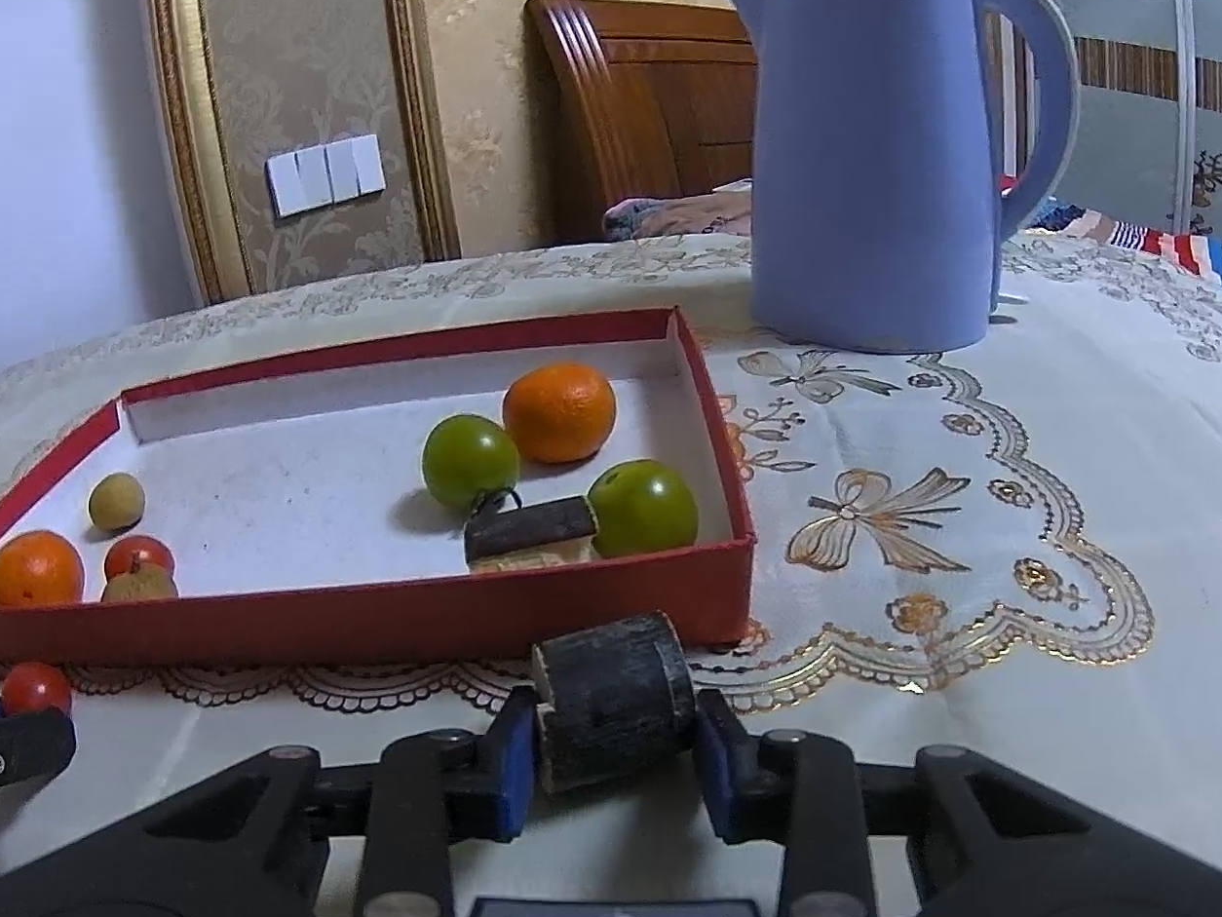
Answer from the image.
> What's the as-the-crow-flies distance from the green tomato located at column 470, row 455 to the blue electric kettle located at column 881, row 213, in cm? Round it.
About 25 cm.
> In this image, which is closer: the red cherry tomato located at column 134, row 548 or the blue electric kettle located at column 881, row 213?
The red cherry tomato.
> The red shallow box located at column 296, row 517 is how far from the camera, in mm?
About 270 mm.
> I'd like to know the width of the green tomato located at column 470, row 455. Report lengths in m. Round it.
About 0.03 m.
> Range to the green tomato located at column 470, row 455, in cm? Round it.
About 24 cm.
